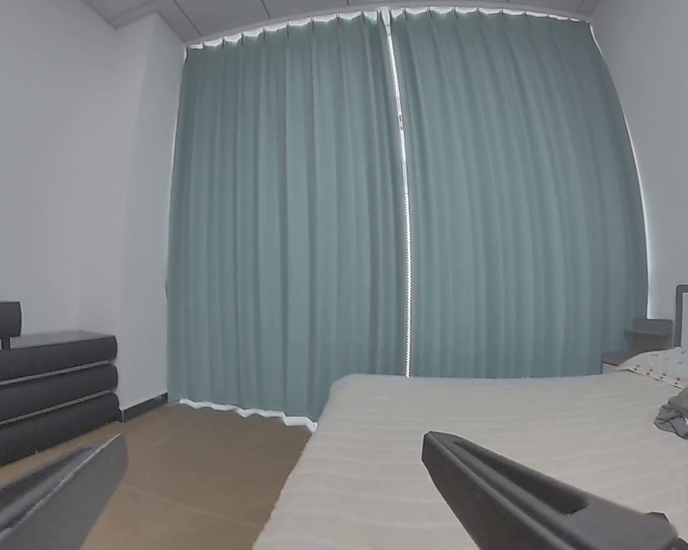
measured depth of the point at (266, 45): 2.13 m
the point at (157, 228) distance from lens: 1.97 m
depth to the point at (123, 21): 1.71 m
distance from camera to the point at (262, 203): 2.05 m
